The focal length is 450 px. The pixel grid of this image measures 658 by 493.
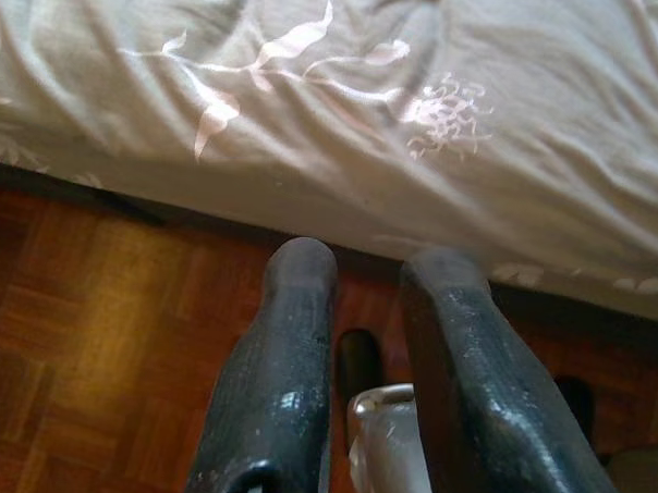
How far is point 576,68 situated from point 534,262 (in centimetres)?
14.1

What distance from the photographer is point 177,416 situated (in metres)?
0.701

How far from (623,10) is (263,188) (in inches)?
10.88

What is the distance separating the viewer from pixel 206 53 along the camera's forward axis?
0.302m

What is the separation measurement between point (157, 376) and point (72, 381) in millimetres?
142

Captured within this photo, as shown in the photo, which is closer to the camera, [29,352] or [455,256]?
[455,256]

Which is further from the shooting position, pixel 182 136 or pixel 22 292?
pixel 22 292

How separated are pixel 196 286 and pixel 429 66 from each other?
0.551m

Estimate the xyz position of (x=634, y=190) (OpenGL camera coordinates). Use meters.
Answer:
(0.198, 0.036, -0.279)

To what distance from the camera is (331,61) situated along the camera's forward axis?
0.958 ft

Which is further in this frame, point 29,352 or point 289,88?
point 29,352

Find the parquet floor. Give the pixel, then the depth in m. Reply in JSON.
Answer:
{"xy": [95, 309], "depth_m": 0.730}

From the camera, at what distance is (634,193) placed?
27.9 cm

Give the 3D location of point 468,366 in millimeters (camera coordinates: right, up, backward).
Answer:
(19, -17, -61)

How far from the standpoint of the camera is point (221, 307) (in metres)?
0.718

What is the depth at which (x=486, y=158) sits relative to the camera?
28.7 centimetres

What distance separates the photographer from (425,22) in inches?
11.62

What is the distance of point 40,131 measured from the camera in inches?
13.24
